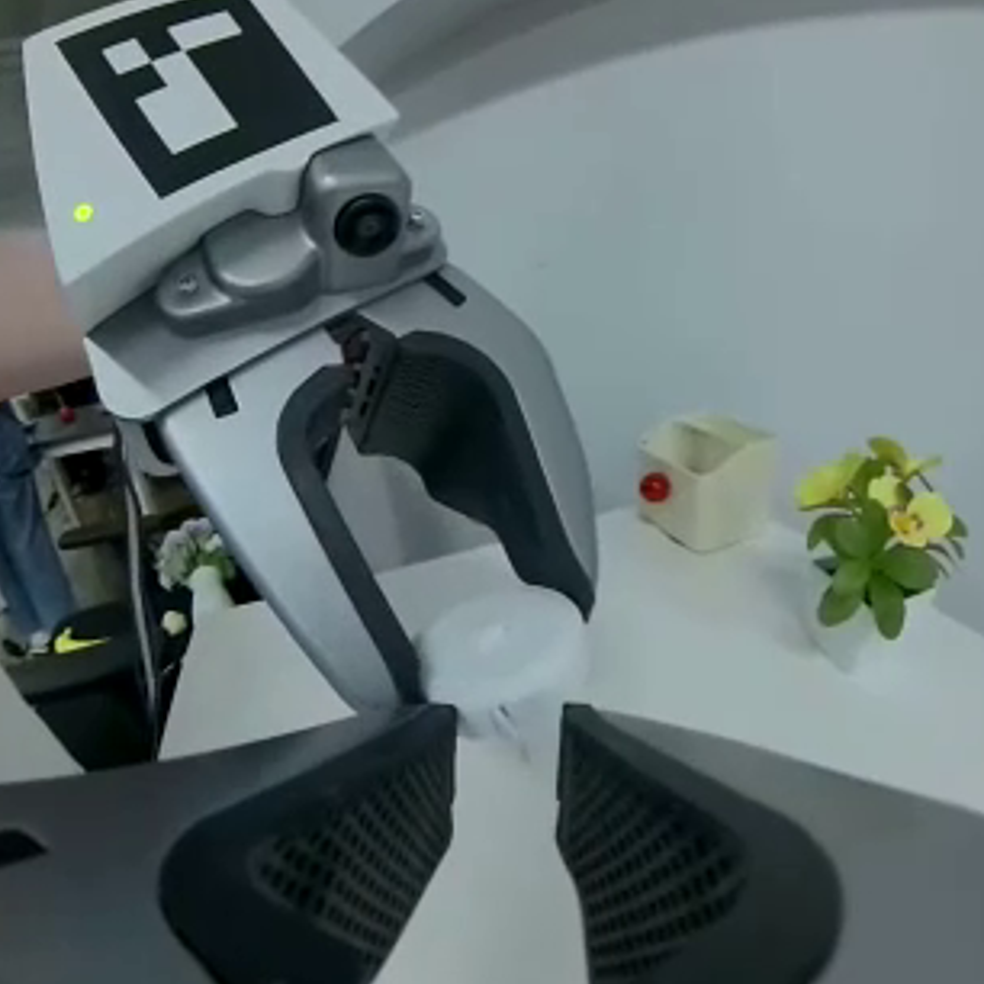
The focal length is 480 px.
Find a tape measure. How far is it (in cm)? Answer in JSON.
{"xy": [506, 647], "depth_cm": 12.7}
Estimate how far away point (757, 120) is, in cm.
49.1
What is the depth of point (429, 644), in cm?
12.9
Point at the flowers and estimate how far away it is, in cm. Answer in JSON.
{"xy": [879, 528], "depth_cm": 25.7}
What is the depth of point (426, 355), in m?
0.139
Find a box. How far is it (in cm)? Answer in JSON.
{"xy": [702, 477], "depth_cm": 43.8}
